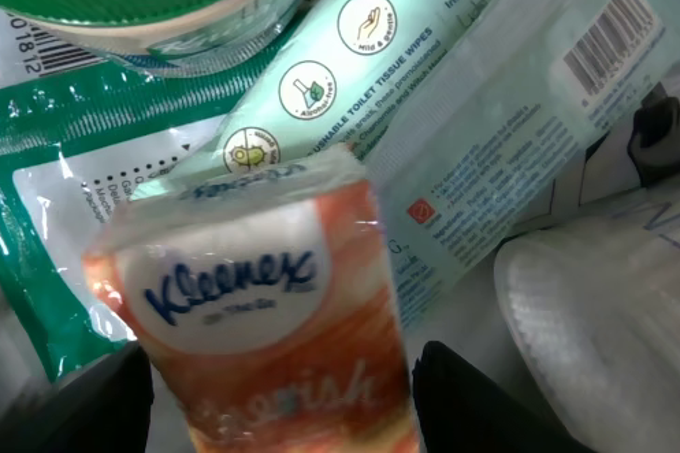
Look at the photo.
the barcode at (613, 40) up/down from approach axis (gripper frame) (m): up: 0.062
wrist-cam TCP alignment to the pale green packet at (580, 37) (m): right: 0.072, up: 0.062
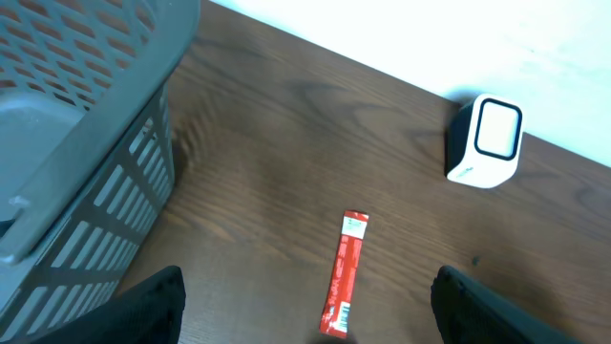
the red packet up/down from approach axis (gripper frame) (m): down: 0.259
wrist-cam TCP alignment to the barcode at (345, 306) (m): right: 0.047, down: 0.249
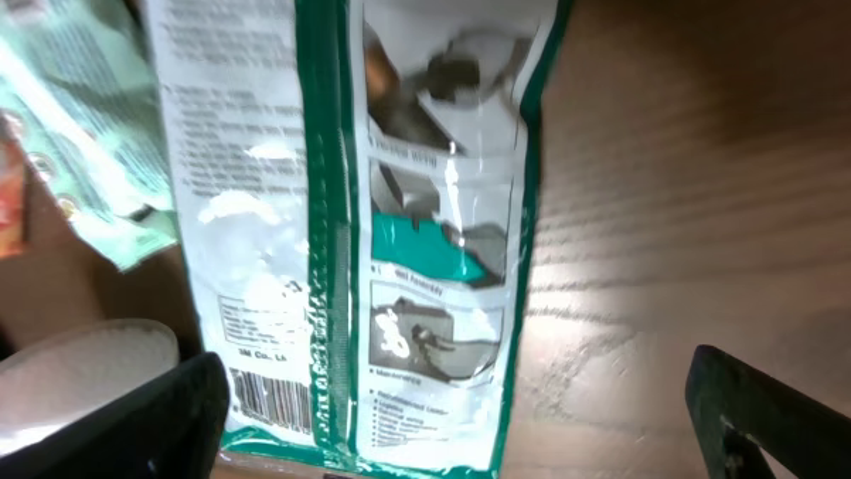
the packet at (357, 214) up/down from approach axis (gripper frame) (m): up: 0.009
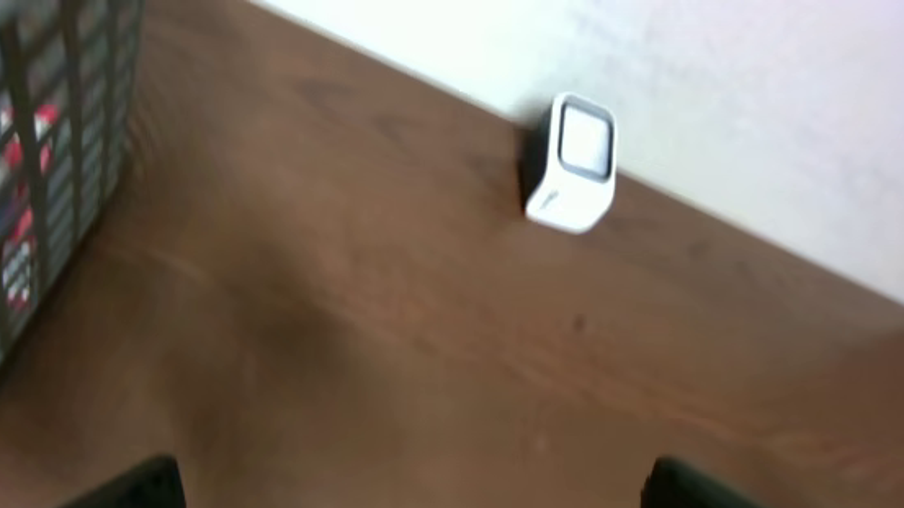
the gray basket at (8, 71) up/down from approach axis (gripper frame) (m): up: 0.062
